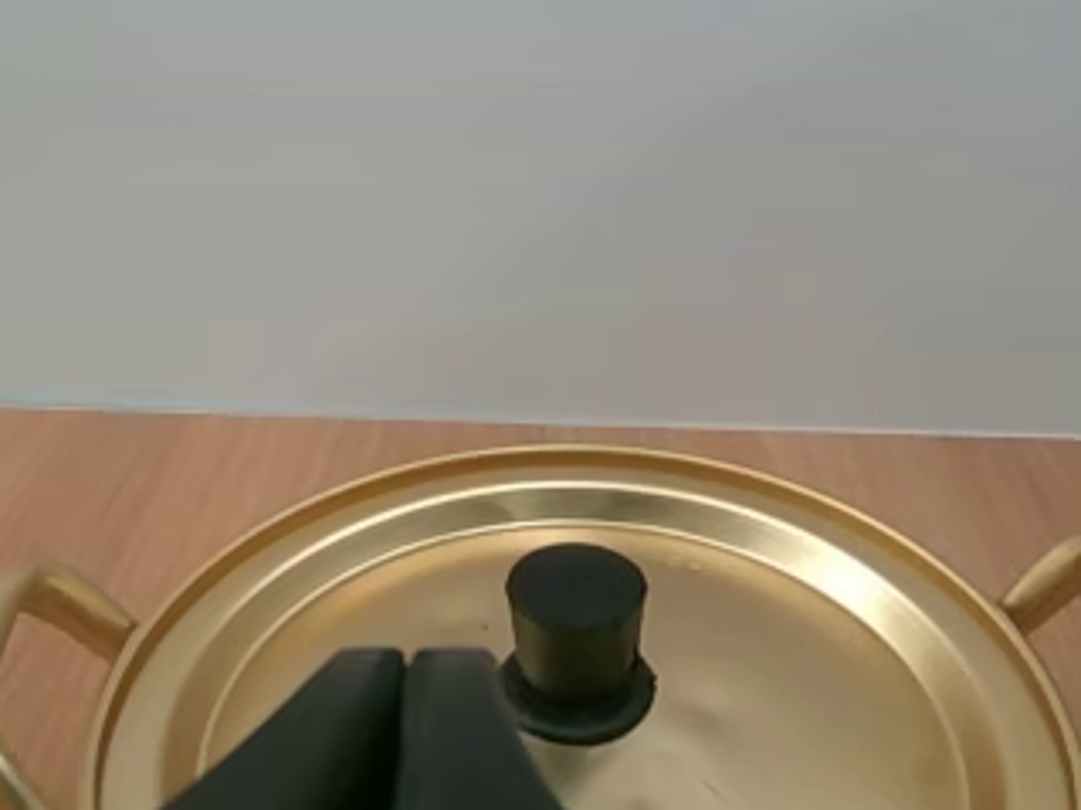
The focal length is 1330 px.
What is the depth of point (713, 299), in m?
0.427
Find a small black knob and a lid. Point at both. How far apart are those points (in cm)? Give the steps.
Small black knob: at (574, 679), depth ≈ 21.8 cm
Lid: at (845, 794), depth ≈ 21.7 cm
Difference across the image ≈ 4.9 cm
Depth difference = 21.8 - 21.7 = 0.1 cm
Total distance = √(difference across the image² + depth difference²) = √(4.9² + 0.1²) = 4.9 cm
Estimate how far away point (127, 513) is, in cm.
39.9
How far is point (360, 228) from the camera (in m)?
0.417
